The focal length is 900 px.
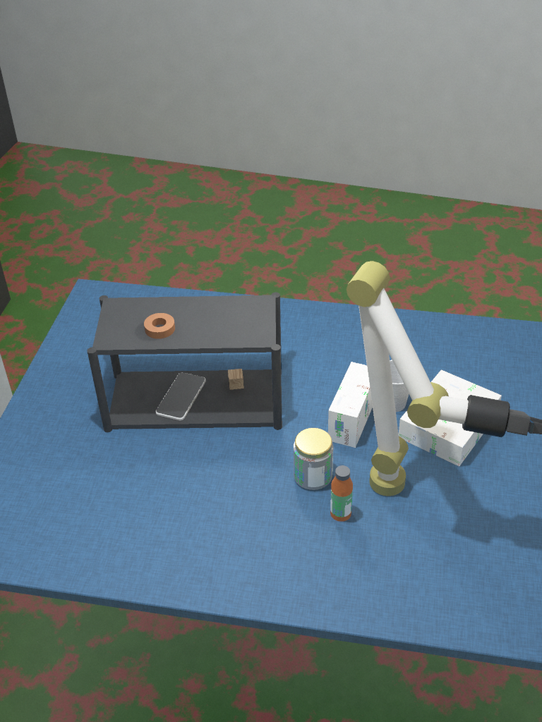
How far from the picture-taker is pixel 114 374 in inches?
88.63

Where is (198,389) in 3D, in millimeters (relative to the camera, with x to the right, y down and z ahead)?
(-176, 70, 2192)

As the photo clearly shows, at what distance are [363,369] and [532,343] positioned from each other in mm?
505

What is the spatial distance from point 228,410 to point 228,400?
0.110ft

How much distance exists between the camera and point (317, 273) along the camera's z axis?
4.003 metres

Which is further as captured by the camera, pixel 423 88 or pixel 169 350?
pixel 423 88

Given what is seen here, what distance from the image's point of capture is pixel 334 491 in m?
1.859

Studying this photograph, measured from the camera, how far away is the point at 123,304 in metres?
2.080

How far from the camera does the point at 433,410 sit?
1646 millimetres

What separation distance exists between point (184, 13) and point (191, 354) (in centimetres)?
248.0

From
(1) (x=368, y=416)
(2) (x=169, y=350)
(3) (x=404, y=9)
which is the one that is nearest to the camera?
(2) (x=169, y=350)

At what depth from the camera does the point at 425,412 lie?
1.655 meters

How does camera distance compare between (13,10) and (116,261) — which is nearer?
(116,261)

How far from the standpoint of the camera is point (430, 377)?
2.238m

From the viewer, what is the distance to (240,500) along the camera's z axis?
1.961 m

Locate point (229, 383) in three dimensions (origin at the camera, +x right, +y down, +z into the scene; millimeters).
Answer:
(-100, 56, 2188)

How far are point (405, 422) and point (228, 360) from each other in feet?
1.668

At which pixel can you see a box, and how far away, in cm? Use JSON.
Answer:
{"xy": [351, 407], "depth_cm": 202.5}
